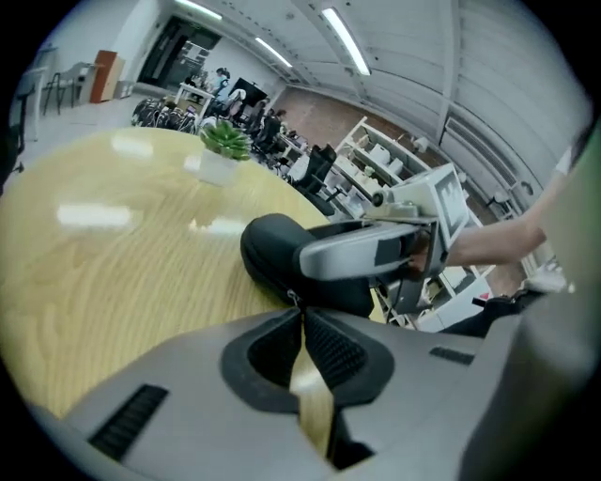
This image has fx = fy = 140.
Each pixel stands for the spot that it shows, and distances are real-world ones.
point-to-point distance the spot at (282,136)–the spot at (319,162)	2.05 meters.
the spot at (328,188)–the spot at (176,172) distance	2.41 meters.
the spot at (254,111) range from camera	3.15 meters.
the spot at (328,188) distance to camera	2.33 meters.
